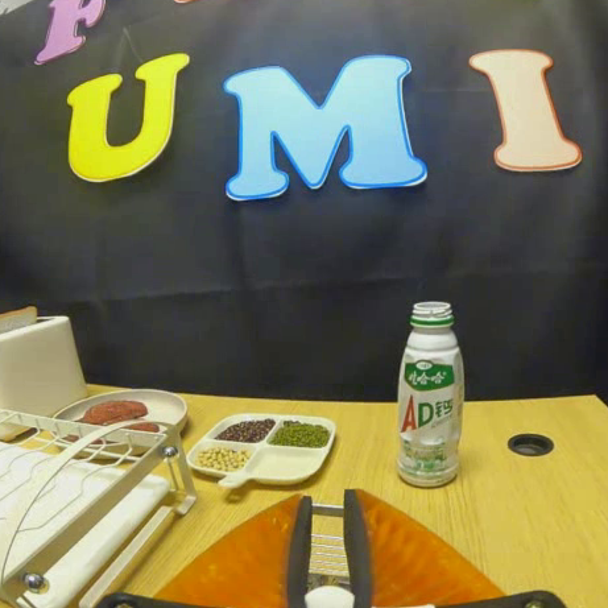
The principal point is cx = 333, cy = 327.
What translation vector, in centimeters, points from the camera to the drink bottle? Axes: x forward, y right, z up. 36.9, 8.2, -6.9
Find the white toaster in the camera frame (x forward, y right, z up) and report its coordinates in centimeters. 47.8, -44.2, -5.9
